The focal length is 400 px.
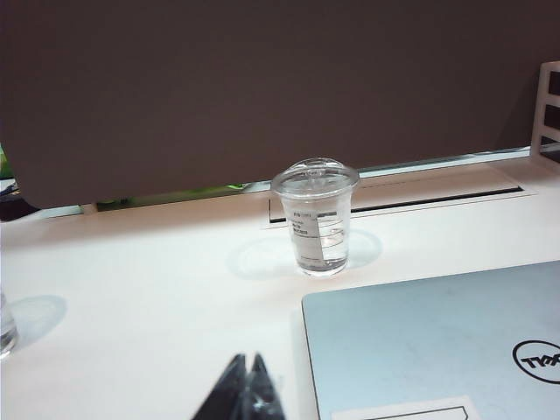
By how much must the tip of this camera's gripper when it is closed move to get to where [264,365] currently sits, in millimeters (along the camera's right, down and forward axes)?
(-10, 90, 234)

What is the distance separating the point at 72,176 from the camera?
66.3 centimetres

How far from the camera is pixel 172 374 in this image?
0.331m

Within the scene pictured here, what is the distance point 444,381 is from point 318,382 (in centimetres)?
8.5

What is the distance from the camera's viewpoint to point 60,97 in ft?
1.986

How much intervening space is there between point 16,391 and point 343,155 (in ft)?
1.733

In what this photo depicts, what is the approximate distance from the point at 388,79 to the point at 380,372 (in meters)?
0.472

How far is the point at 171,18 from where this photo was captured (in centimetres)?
56.4

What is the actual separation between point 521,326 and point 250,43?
49.3 cm

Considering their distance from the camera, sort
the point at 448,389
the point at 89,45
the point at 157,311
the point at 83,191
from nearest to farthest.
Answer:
the point at 448,389, the point at 157,311, the point at 89,45, the point at 83,191

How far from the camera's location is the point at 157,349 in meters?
0.361

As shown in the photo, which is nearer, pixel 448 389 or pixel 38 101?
pixel 448 389

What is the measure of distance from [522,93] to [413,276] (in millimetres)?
417

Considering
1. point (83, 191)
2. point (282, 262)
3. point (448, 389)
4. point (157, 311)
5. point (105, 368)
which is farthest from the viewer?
point (83, 191)

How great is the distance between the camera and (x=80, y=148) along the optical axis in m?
0.642

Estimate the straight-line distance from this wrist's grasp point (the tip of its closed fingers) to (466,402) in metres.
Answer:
0.217

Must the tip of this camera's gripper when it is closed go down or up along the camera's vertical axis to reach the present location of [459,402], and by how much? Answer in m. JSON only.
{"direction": "down", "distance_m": 0.084}

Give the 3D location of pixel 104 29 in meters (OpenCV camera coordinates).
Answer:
(-0.259, -0.258, 0.565)

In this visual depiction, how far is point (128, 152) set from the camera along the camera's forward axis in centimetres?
65.0

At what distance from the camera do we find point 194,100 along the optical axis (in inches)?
24.27

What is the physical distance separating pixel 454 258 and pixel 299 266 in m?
0.171

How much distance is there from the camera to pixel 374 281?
0.418 metres

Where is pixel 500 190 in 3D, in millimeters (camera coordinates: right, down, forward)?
(314, -31, 587)

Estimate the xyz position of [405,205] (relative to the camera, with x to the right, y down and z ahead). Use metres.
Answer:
(0.172, -0.009, 0.579)

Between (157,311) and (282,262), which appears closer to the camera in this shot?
(157,311)

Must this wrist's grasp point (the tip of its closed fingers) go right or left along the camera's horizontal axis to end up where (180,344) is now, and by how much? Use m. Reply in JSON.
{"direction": "left", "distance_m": 0.088}
